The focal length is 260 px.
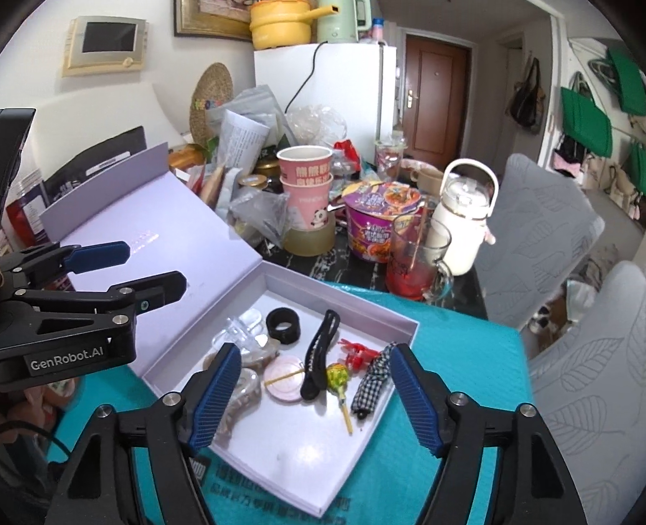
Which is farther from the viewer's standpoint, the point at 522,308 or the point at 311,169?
the point at 522,308

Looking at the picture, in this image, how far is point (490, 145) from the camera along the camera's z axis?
2283mm

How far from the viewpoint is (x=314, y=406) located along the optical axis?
0.24 metres

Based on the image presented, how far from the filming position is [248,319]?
1.092ft

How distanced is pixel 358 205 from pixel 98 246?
352mm

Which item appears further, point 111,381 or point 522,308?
point 522,308

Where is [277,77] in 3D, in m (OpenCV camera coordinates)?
(-0.158, -0.674, 0.749)

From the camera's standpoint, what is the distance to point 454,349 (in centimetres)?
29.1

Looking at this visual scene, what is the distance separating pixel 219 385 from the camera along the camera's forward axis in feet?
0.29

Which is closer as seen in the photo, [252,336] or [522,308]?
[252,336]

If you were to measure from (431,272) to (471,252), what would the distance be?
0.371 feet

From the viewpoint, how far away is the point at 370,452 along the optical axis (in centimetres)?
20.4

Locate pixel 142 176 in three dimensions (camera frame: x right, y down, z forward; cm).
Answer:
(-26.9, -13.4, 30.1)

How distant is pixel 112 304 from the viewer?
84 millimetres

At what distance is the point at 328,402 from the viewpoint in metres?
0.25

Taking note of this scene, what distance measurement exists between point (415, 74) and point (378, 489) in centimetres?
395.7

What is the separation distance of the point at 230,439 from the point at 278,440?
52mm

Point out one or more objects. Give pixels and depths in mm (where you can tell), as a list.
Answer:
- black ring (284, 325)
- white bottle (463, 214): 349 mm
- pink disc (286, 383): 253 mm
- open lilac box (405, 339)
- red clip (357, 352): 274 mm
- tape roll (311, 239): 448 mm
